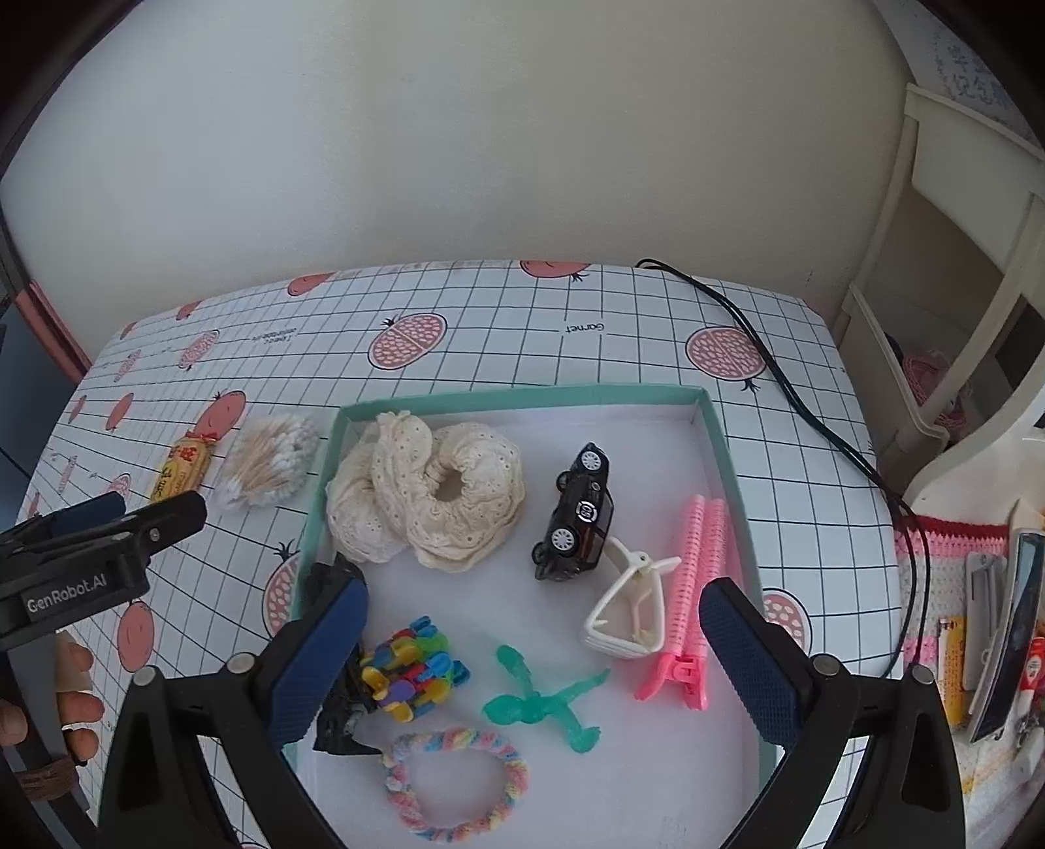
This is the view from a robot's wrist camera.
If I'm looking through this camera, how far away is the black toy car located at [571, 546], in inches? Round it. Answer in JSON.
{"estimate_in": 7}
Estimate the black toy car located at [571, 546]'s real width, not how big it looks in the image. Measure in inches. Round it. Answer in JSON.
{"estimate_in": 1}
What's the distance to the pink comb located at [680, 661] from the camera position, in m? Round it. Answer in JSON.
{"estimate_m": 0.15}
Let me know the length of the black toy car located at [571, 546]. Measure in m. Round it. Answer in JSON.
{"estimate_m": 0.07}
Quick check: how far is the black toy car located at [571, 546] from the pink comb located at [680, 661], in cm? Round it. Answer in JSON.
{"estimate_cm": 7}
